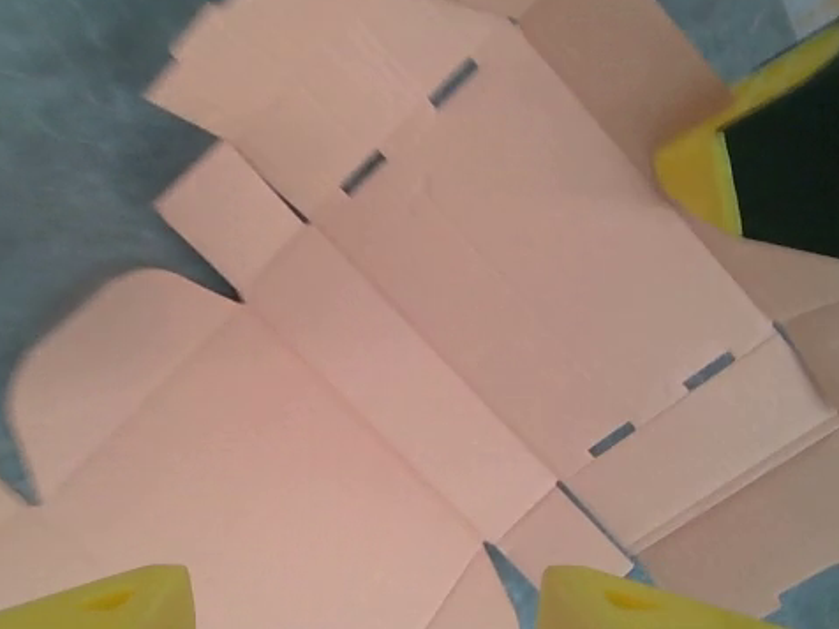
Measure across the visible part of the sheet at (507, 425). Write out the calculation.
True span ≈ 28.4 cm
Edge pixels: (157, 208), (778, 593)
Span in the image = √((778 − 157)² + (593 − 208)²) = 731 px
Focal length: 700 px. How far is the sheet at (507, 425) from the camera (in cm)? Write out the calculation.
Distance = focal length × true span ÷ span in the image = 700 × 28.4 ÷ 731 = 27.2 cm
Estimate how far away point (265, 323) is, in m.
0.263
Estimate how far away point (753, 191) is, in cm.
20.4
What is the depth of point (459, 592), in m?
0.276
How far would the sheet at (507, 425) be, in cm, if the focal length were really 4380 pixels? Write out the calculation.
Distance = focal length × true span ÷ span in the image = 4380 × 28.4 ÷ 731 = 170.2 cm
